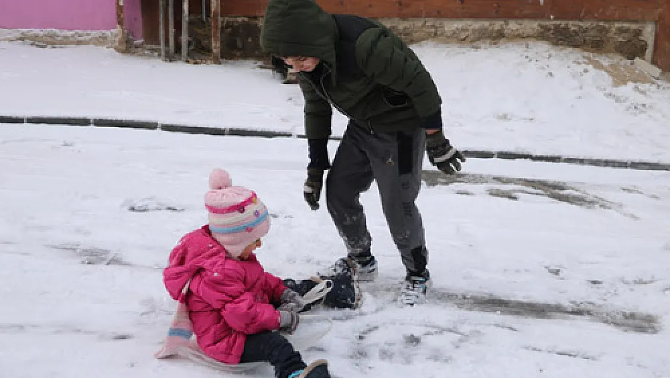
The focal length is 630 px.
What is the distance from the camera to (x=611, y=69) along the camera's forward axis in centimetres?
840

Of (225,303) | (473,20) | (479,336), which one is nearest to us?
(225,303)

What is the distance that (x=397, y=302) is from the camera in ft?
10.4

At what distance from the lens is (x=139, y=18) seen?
9.72 m

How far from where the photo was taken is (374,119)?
2932 millimetres

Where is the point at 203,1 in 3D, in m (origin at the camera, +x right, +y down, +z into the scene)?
(-2.09, -2.97, 9.99)

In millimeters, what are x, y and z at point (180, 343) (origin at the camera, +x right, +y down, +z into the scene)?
(-629, 628, 2559)

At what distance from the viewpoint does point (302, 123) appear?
6672 mm

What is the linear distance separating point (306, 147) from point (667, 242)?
3087 millimetres

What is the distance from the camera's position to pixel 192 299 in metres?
2.59

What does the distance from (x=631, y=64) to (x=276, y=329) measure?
25.1 feet

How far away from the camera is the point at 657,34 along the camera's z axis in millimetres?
8555

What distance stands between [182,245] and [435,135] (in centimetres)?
119

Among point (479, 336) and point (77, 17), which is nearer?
point (479, 336)

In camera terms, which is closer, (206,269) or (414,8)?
(206,269)

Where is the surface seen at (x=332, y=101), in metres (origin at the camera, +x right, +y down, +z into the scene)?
(-0.01, -0.41, 2.95)

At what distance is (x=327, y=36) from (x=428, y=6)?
706 cm

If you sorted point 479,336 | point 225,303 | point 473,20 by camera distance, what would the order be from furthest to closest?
point 473,20 > point 479,336 > point 225,303

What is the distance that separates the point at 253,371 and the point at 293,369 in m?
0.25

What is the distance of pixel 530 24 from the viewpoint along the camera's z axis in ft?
29.5

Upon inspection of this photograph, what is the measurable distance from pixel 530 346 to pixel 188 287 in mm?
1538

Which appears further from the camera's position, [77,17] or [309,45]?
[77,17]

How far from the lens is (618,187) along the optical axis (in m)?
5.26
